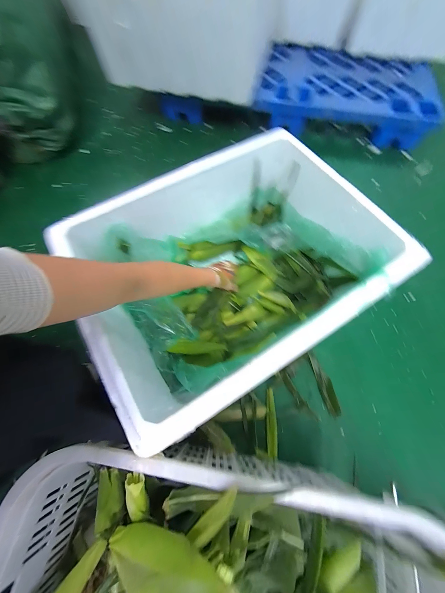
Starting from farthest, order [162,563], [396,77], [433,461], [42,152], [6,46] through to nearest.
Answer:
[396,77]
[42,152]
[6,46]
[433,461]
[162,563]

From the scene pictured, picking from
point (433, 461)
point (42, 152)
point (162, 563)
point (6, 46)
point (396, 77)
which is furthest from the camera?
point (396, 77)

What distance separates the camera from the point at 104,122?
1.083 metres

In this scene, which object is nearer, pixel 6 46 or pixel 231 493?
pixel 231 493

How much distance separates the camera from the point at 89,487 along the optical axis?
409 millimetres

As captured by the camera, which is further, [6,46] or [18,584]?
[6,46]

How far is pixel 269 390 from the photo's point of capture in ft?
1.935

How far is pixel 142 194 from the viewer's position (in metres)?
0.453

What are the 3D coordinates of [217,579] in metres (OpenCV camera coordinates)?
(-0.006, 0.307, 0.232)

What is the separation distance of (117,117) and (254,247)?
3.361 feet

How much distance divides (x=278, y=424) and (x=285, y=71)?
145.7 centimetres

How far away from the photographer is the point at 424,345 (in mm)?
702

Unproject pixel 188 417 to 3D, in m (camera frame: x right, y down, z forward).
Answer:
(-0.047, 0.169, 0.298)

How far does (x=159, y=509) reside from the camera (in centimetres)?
34.0

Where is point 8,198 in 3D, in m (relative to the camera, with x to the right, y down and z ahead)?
(-0.802, -0.367, 0.801)

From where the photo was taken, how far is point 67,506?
36.0cm

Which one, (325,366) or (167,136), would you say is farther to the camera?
(167,136)

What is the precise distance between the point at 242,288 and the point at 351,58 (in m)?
1.295

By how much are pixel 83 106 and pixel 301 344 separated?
59.09 inches

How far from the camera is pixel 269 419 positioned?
563 millimetres

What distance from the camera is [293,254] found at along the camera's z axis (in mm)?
603

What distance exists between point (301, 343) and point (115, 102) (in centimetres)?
134.3

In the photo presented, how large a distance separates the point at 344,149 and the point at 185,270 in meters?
1.138
